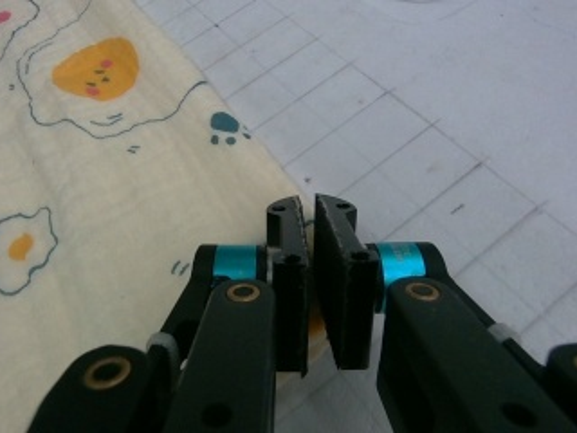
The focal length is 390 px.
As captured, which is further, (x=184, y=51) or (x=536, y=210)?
(x=184, y=51)

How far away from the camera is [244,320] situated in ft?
0.206

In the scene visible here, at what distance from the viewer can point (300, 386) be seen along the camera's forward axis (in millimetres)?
99

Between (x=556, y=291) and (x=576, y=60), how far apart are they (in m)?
0.081

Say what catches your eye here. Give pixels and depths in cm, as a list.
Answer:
- cloth (20,163): 14.5 cm

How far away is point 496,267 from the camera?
0.106 meters

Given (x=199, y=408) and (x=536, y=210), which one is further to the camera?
(x=536, y=210)

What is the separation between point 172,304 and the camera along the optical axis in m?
0.104

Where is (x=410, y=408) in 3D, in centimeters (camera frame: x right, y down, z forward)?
(2.0, 3.1, 6.4)

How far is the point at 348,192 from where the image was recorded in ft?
0.399

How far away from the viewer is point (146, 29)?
17.0cm

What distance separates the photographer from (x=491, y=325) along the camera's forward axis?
0.069 meters

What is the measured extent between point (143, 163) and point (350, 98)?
0.076 meters

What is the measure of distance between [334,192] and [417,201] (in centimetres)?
2.4

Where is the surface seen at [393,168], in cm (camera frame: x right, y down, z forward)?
(3.2, -1.5, 12.3)

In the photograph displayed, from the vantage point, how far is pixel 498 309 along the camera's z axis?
0.101 metres

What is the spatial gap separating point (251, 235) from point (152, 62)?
0.102 m

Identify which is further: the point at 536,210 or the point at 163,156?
the point at 163,156
